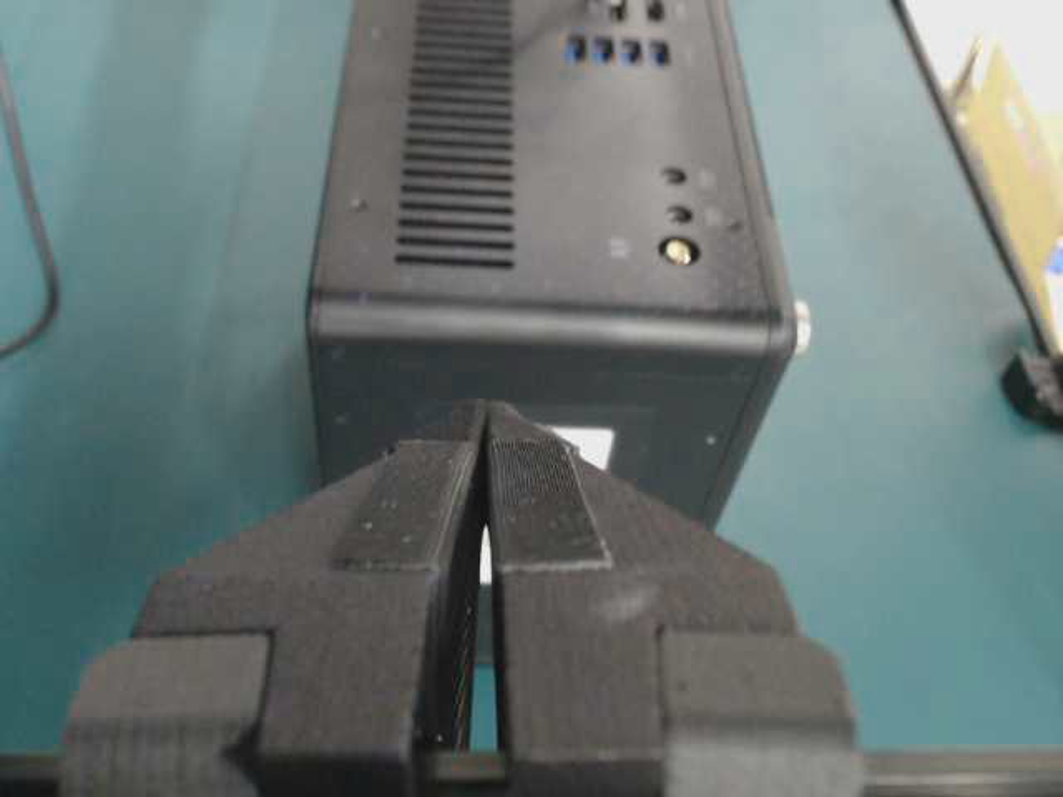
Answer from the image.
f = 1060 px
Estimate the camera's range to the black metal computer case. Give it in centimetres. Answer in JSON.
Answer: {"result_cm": 26.6}
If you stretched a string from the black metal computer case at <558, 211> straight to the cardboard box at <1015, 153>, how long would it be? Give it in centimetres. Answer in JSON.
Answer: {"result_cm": 44.9}
